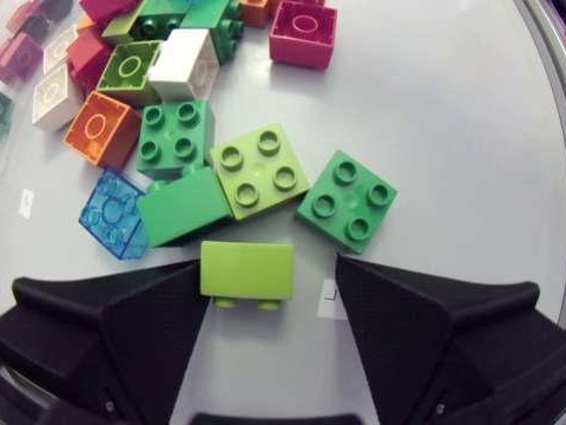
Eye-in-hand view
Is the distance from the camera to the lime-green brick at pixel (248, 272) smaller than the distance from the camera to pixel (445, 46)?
yes
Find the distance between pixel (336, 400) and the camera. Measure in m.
0.112 meters
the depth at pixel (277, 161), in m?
0.105 meters
